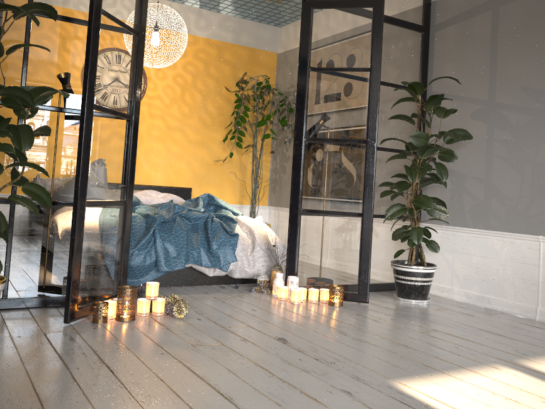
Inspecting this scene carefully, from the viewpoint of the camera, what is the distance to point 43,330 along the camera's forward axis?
2.96m

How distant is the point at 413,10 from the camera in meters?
4.91

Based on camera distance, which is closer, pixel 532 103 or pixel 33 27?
pixel 33 27

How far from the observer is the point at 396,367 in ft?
8.91

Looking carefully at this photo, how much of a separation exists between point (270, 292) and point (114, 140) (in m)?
1.80

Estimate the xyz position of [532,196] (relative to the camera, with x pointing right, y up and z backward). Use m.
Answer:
(1.92, 0.06, -4.13)

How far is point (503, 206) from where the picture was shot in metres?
4.34

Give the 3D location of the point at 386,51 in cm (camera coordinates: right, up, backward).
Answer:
(100, 133, -477)

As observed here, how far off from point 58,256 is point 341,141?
2.16 m

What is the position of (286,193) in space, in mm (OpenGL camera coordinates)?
(170, 137, -6997)

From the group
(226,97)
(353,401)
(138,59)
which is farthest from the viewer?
(226,97)

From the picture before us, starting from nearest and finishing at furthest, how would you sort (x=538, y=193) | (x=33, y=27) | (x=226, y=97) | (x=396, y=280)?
(x=33, y=27), (x=538, y=193), (x=396, y=280), (x=226, y=97)

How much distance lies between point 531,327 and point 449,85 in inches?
83.2

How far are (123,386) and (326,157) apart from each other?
2.50m

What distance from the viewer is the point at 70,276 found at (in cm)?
307

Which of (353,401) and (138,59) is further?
(138,59)

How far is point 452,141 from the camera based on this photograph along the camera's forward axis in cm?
428

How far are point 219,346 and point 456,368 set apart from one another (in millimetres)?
1160

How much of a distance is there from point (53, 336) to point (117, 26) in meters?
1.81

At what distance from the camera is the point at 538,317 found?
160 inches

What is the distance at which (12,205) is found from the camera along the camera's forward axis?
331 centimetres

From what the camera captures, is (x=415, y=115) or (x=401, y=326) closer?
(x=401, y=326)

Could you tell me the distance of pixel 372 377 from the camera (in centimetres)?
255
